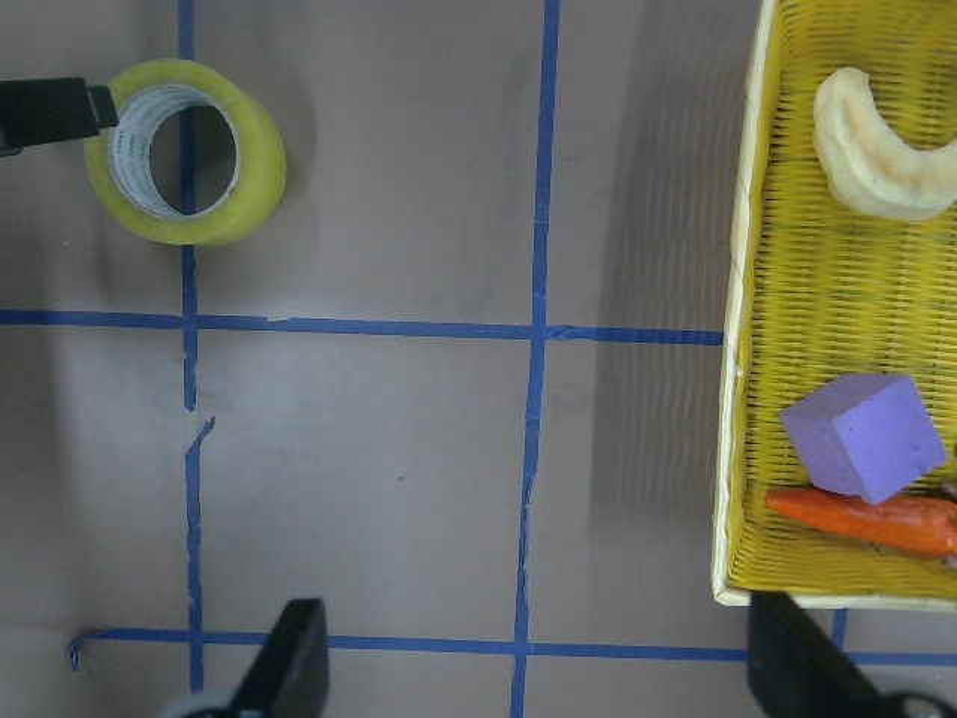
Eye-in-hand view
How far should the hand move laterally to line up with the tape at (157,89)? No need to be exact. Left 21 centimeters
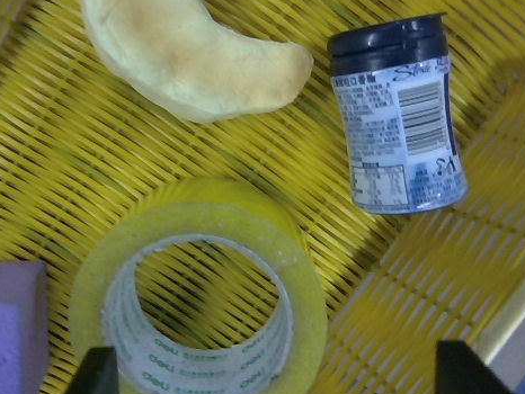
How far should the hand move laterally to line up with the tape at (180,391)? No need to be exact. Left 4 centimeters
